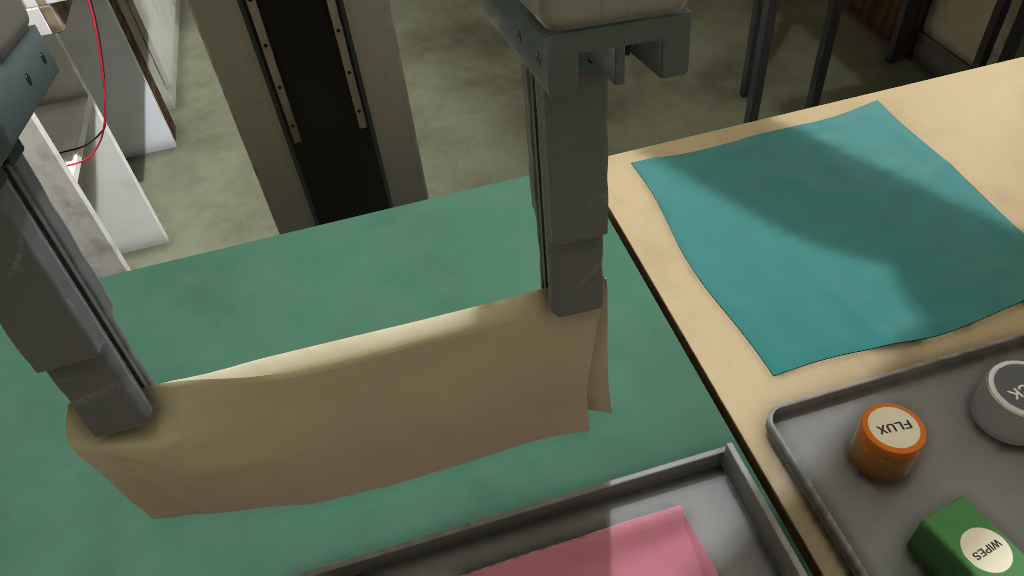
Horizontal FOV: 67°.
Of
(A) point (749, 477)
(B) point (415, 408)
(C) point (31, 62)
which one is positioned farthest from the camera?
(A) point (749, 477)

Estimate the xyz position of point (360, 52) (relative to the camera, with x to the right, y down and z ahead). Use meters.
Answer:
(-0.198, -0.308, 1.012)

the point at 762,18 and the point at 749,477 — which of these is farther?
the point at 762,18

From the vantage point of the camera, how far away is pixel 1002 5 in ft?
5.839

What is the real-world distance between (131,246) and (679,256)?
165.6 cm

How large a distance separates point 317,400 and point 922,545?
0.329 metres

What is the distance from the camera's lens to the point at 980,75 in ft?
2.450

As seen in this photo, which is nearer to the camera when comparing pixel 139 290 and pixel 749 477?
pixel 749 477

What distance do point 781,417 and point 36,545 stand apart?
1.554 ft

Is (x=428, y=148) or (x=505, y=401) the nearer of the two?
(x=505, y=401)

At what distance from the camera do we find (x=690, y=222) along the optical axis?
634 mm

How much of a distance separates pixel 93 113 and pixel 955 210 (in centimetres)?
162.7

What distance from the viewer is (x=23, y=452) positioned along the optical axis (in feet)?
1.735

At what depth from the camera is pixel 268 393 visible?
352 mm

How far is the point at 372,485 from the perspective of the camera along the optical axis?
1.440 ft

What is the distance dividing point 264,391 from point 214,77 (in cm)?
236.0

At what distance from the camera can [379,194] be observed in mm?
1178

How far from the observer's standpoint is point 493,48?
243.3 centimetres

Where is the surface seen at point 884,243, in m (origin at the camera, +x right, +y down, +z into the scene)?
(0.289, -0.035, 0.601)

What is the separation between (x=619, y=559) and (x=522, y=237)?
0.938 feet

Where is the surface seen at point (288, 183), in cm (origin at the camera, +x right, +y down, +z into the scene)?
(-32.4, -15.1, 112.1)

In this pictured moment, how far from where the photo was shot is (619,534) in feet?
1.442

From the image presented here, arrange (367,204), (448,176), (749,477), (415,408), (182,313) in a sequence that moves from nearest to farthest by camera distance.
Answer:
(415,408) < (749,477) < (182,313) < (367,204) < (448,176)
